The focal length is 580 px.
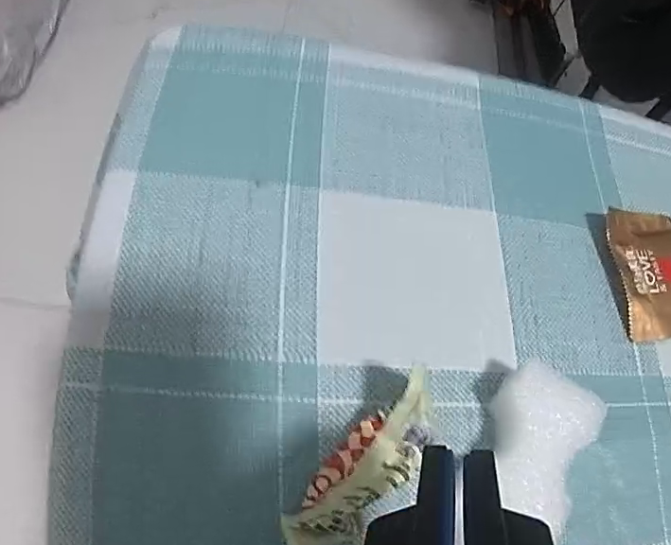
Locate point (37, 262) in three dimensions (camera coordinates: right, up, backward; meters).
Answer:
(-0.356, 0.019, -0.628)

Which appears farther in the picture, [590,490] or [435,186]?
[435,186]

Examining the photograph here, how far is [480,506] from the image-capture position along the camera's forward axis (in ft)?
0.300

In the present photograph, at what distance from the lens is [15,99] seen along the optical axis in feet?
2.395

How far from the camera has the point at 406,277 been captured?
0.690ft

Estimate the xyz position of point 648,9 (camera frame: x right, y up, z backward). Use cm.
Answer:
(27.6, 25.5, -44.7)

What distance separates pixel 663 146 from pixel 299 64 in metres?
0.199

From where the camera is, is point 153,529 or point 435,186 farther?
point 435,186

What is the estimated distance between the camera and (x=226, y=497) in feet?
0.534

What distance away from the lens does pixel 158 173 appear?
0.211m

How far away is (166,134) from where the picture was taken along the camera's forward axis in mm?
220

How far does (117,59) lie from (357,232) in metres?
0.746

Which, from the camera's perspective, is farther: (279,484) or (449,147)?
(449,147)

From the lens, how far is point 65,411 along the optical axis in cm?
16.5

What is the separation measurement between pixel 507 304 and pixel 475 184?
5.5 cm

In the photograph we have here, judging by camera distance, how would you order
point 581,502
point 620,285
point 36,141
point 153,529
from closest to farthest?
point 153,529 < point 581,502 < point 620,285 < point 36,141

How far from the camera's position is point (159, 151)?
0.215 m

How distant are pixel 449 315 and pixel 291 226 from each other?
0.065 meters

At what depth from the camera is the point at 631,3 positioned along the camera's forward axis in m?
0.462

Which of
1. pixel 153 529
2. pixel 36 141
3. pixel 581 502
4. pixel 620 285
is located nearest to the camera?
pixel 153 529

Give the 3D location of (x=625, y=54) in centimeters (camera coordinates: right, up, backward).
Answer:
(28.0, 22.8, -50.7)

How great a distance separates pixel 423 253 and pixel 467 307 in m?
0.026

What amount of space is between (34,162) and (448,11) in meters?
0.752
